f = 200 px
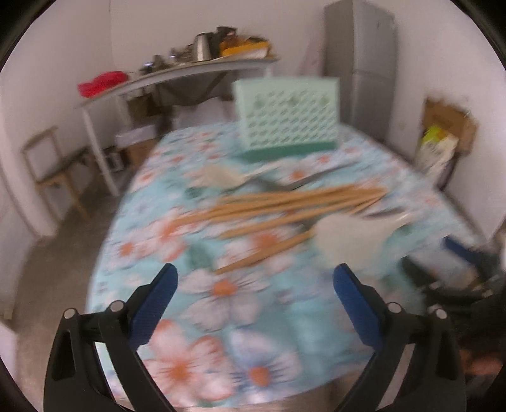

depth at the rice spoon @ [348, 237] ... 180 millimeters
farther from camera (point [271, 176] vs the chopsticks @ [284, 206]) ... Point [271, 176]
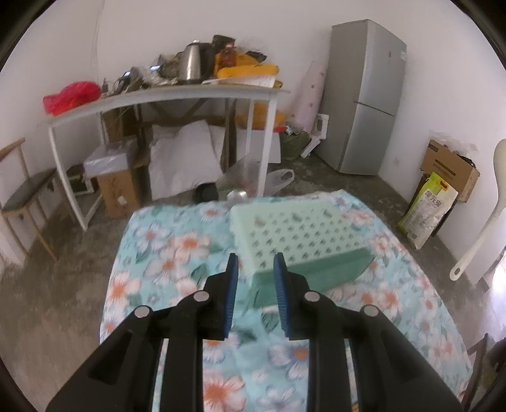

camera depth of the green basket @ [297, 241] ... 248 millimeters
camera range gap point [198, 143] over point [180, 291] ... 957 millimeters
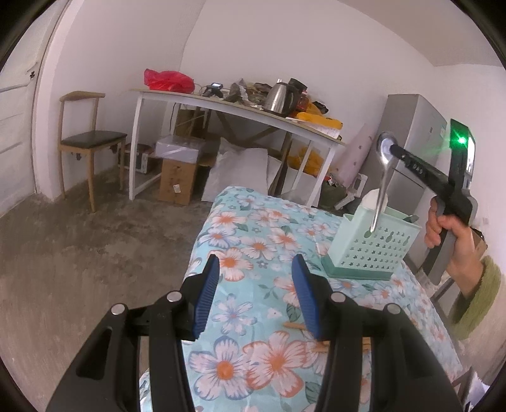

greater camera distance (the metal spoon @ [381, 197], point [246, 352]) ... The metal spoon @ [381, 197]
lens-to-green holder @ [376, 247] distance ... 291 millimeters
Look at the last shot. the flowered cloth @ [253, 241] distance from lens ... 327 millimeters
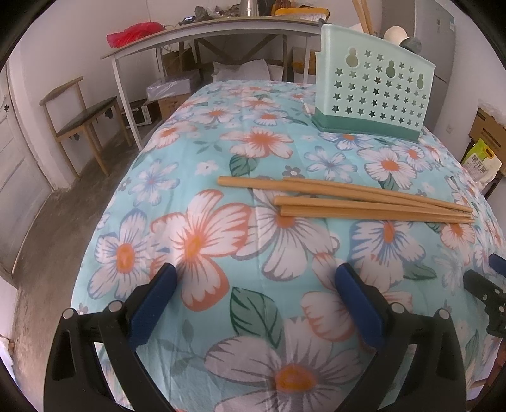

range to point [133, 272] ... 96 millimeters
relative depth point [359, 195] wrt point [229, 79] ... -930 millimeters
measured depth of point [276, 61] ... 1217 millimeters
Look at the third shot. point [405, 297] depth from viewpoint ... 289 millimeters
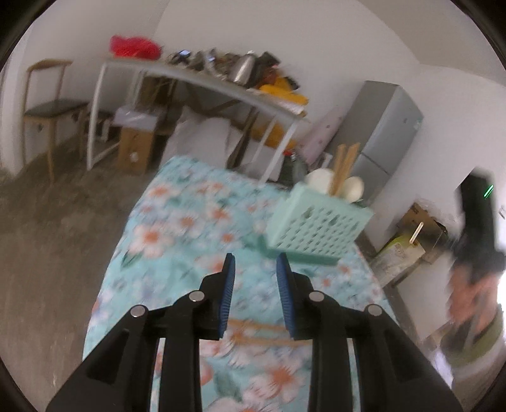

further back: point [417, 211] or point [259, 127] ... Point [259, 127]
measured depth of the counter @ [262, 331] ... 205 millimeters
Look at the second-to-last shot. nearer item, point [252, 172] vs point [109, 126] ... Point [252, 172]
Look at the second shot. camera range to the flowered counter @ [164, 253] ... 274 millimeters
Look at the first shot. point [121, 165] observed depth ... 1400 millimeters
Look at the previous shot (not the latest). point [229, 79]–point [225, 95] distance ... 1038 millimeters
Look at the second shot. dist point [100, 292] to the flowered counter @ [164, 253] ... 706 millimeters
